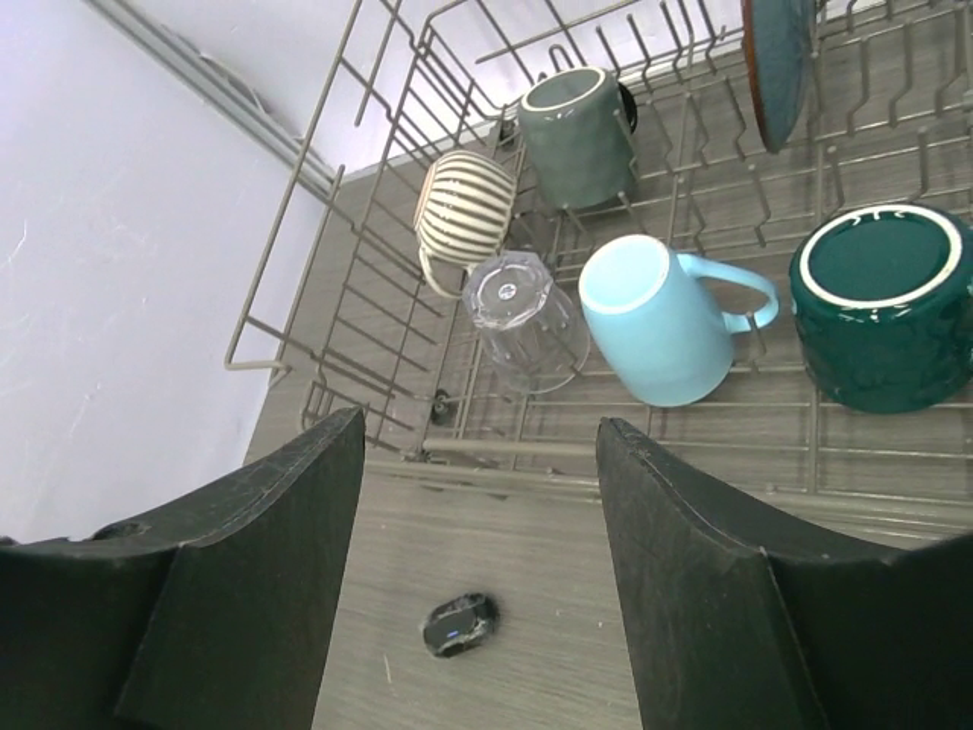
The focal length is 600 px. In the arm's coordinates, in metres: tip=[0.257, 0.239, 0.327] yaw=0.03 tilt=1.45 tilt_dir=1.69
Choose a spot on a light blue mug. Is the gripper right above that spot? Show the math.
Light blue mug: at (660, 330)
Spot straight below the gripper: (768, 607)
Offset right in the picture ~ -0.002 m
Offset up in the picture ~ 0.136 m
Picture right, in the arm's axes = (cos(yaw), sin(yaw)) = (cos(0.03), sin(0.03)) = (1.000, 0.030)
Picture up, in the arm's axes = (-sin(yaw), cos(yaw)) = (-0.030, 1.000)
Move = offset right * picture right + offset up * picture up = -0.002 * (1.000, 0.030) + 0.136 * (-0.030, 1.000) = (-0.006, 0.136) m
Goal = tip + move = (0.257, 0.239) + (-0.006, 0.136) = (0.251, 0.375) m
Distance to move = sqrt((-0.006)**2 + 0.136**2) = 0.136 m
Lined up (within 0.02 m)? 0.136 >= 0.02, so no
